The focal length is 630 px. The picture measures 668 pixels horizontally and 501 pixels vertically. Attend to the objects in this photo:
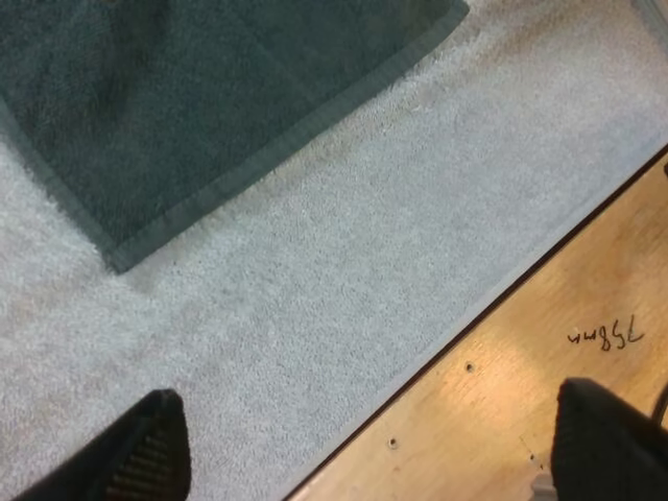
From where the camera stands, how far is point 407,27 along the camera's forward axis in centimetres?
40.6

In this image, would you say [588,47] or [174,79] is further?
[588,47]

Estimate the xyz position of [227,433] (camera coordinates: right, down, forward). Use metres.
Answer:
(-0.058, 0.083, 0.309)

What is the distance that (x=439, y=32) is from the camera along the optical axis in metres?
0.416

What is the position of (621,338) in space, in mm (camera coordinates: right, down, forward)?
(181, 51, 424)

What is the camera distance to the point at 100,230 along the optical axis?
0.304 m

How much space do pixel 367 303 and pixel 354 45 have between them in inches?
6.23

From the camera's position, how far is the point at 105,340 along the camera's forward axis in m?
0.297

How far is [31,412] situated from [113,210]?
0.098 metres

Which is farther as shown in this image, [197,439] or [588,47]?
[588,47]

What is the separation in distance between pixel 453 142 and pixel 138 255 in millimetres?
209

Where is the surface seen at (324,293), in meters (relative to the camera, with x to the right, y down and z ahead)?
(-0.013, 0.017, 0.347)

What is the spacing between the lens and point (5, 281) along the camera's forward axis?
28.5 cm

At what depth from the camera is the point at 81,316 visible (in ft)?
0.968

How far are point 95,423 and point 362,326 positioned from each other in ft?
0.467

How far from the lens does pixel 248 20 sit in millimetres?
362

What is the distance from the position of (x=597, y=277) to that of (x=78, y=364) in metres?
0.325

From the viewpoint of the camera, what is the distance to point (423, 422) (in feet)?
1.147

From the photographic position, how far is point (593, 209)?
1.465ft

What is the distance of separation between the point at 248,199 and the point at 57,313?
0.358 feet

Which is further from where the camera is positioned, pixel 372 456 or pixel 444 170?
pixel 444 170

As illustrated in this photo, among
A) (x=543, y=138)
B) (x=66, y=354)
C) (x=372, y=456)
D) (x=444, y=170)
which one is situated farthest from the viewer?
(x=543, y=138)

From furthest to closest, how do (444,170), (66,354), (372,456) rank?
(444,170)
(372,456)
(66,354)
